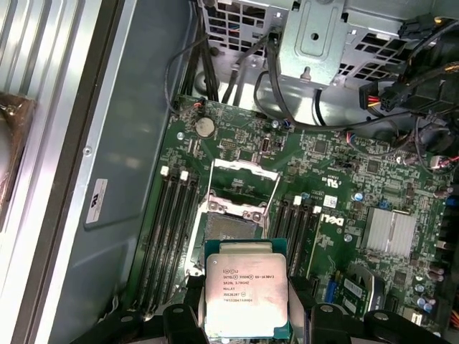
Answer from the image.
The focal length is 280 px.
the finned heatsink span across - 5 cm.
lens-to-cpu cover distance - 30 cm.
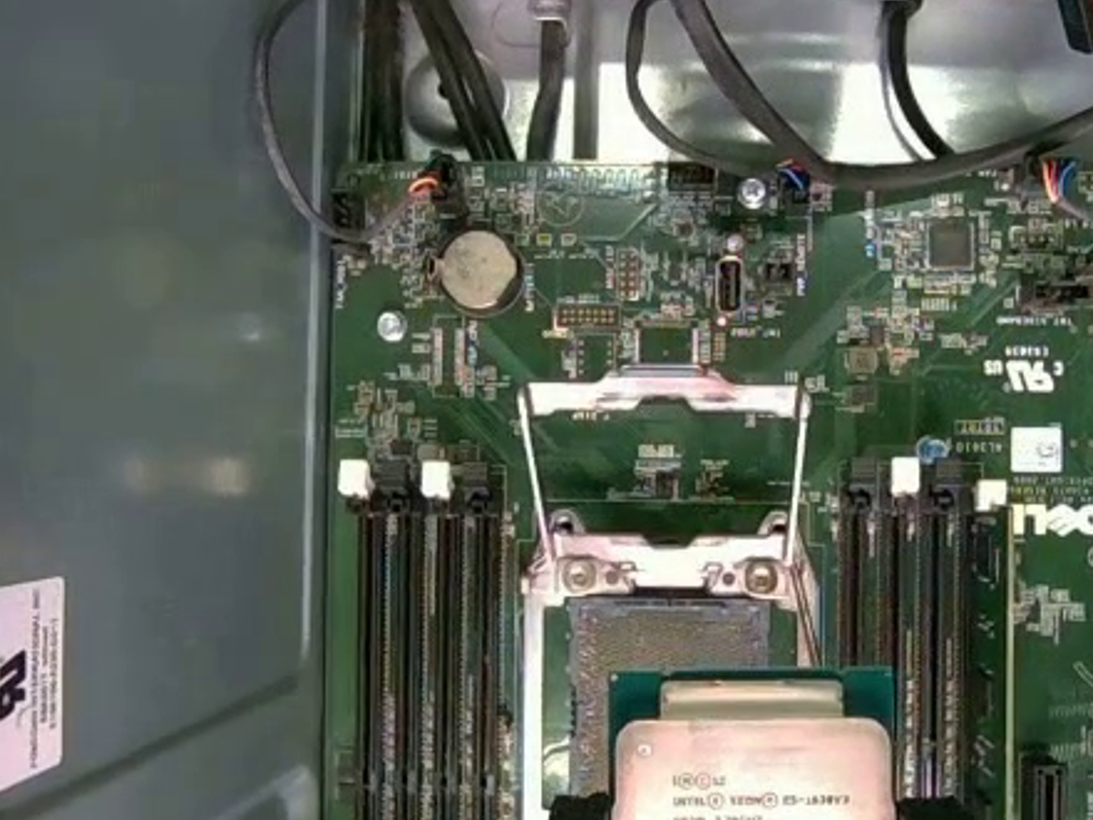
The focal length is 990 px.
the coin battery span across - 2 cm.
lens-to-cpu cover distance - 26 cm.
